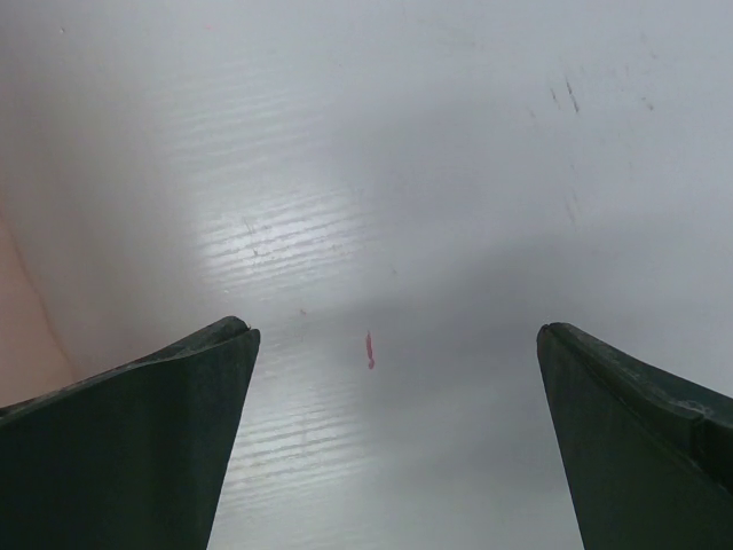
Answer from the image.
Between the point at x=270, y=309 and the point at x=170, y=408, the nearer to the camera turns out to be the point at x=170, y=408.
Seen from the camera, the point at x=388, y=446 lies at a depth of 22.2 cm.
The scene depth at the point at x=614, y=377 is 9.7 cm.
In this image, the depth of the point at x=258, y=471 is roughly 22.5 cm.
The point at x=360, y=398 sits 22.3 cm from the camera.
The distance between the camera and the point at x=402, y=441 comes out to 22.2 cm.
